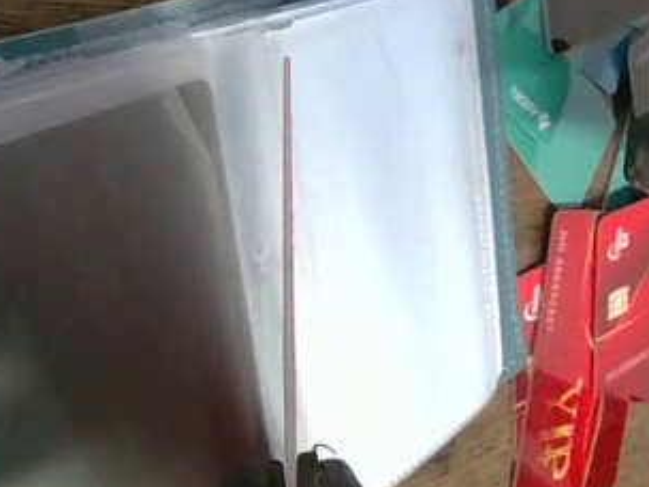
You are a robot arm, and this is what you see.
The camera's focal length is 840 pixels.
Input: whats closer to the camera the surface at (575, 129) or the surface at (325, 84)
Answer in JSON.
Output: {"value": "surface at (325, 84)"}
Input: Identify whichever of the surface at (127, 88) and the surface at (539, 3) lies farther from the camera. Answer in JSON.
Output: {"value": "surface at (539, 3)"}
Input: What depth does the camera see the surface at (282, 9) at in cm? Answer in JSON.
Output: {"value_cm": 13.3}
